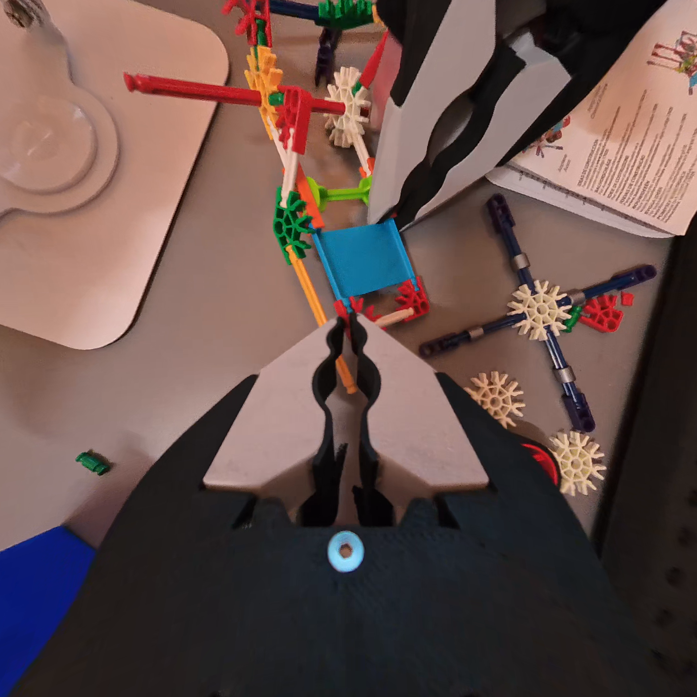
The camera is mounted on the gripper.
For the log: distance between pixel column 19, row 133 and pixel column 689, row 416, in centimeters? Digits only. 43.3
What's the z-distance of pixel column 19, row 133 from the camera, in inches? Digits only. 7.1
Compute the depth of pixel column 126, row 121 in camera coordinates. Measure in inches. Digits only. 7.5
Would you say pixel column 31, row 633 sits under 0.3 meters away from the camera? Yes
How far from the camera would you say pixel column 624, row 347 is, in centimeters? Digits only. 19.1
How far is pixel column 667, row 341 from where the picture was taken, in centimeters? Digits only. 17.7
